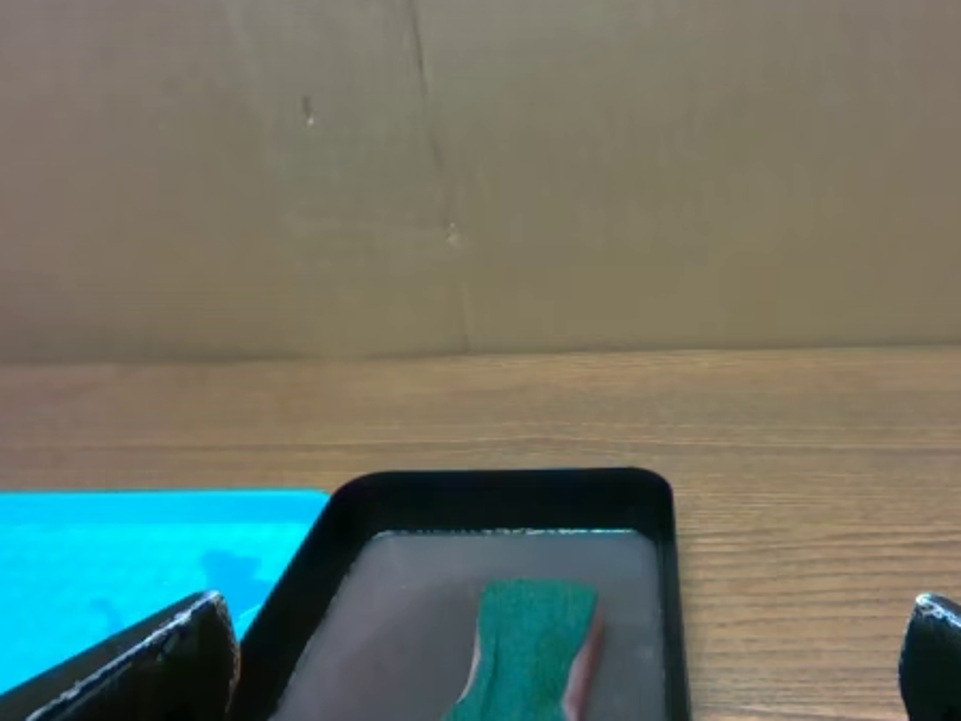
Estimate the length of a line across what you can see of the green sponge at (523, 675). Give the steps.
True size ≈ 4.7 cm
Endpoints: (474, 666), (585, 688)
Apparent size = sqrt((585 - 474)^2 + (688 - 666)^2) = 113 px
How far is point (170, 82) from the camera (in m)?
0.562
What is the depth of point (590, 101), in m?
0.532
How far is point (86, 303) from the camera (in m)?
0.681
